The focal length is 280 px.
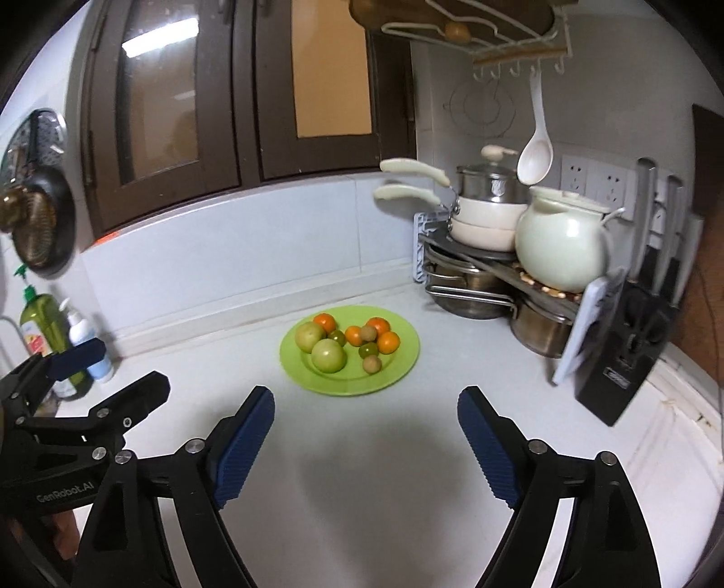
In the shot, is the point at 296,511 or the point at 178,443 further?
the point at 178,443

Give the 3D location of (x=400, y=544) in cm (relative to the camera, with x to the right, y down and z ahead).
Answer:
(3.2, 22.2, 19.3)

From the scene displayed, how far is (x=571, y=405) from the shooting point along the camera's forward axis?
12.12 inches

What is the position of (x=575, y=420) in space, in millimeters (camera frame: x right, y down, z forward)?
(291, 153, 284)

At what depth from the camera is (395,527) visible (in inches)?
8.28

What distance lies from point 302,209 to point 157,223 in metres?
0.28

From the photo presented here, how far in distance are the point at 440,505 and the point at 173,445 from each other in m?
0.35

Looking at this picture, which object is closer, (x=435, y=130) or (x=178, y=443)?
(x=178, y=443)

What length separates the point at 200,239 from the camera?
439 mm

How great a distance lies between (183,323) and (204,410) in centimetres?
22.8

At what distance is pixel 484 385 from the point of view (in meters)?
0.37

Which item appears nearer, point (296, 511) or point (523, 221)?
point (296, 511)

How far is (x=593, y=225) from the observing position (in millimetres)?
254

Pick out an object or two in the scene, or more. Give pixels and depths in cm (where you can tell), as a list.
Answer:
- black knife block (627, 344)
- ladle (535, 158): 35.5 cm
- white jar (561, 242): 28.3 cm

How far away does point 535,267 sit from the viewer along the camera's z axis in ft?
1.10

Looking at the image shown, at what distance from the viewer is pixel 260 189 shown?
47.2 cm

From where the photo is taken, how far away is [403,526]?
0.21 m

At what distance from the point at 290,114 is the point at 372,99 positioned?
0.636 ft
